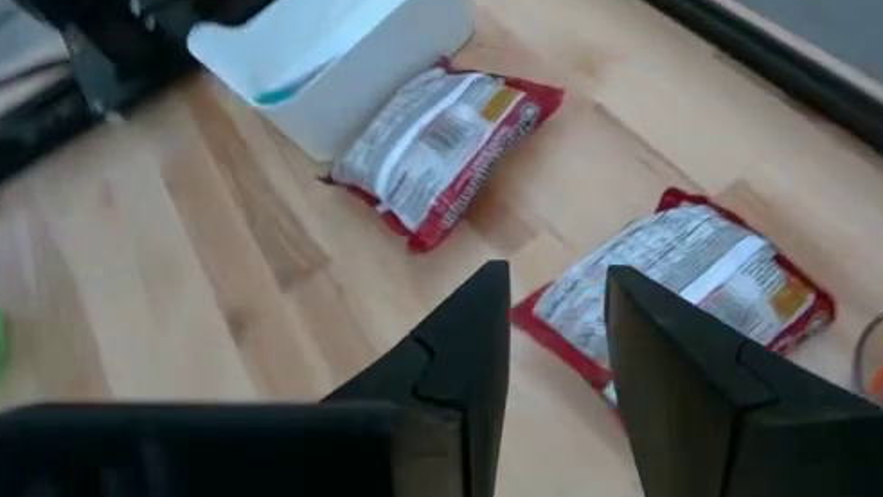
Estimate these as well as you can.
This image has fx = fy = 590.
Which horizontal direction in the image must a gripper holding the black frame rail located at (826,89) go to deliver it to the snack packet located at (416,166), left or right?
Left
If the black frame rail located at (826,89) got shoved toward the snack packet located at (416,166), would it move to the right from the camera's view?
No
